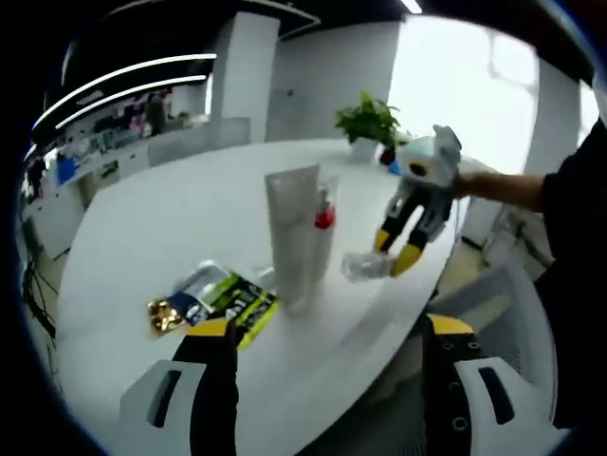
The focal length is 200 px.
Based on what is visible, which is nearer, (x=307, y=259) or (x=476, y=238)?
(x=307, y=259)

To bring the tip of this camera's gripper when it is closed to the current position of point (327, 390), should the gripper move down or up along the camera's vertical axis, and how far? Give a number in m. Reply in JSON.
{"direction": "down", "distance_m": 0.120}

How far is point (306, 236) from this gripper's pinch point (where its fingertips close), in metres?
0.08

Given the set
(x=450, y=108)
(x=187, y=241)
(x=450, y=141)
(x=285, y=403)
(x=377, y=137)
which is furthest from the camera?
(x=450, y=108)

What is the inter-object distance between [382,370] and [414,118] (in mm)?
2311

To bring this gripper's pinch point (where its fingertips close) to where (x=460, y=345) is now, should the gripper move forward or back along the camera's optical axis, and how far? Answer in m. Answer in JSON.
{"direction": "back", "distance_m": 0.056}

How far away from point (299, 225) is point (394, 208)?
0.15 m

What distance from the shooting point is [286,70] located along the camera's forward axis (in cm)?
237.8

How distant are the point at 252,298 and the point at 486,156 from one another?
2.28 meters

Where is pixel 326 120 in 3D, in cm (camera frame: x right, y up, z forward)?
(5.8, 154.8, 244.5)

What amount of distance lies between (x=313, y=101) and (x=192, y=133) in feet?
6.49

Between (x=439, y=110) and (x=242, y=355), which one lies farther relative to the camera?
(x=439, y=110)

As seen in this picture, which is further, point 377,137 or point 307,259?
point 377,137

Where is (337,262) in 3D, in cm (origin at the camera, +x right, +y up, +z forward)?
(2.6, -5.0, 34.7)

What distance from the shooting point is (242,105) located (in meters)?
2.10

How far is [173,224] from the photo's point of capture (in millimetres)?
372

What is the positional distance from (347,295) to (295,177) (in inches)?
7.87

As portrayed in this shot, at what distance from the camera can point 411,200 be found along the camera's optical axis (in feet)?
0.84

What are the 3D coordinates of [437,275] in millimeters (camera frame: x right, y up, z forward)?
(224, -82, 341)

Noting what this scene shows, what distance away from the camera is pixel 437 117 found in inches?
62.92

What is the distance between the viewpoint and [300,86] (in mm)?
2409

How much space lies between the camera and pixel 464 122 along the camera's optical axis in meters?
1.43

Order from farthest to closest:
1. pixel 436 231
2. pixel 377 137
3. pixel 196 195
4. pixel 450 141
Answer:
pixel 377 137, pixel 196 195, pixel 436 231, pixel 450 141

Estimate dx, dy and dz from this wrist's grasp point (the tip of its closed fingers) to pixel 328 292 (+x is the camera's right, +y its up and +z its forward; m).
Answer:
(0.012, -0.036, 0.167)

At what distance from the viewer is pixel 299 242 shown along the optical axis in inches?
7.33

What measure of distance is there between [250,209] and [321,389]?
15.97 inches

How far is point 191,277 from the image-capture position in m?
0.27
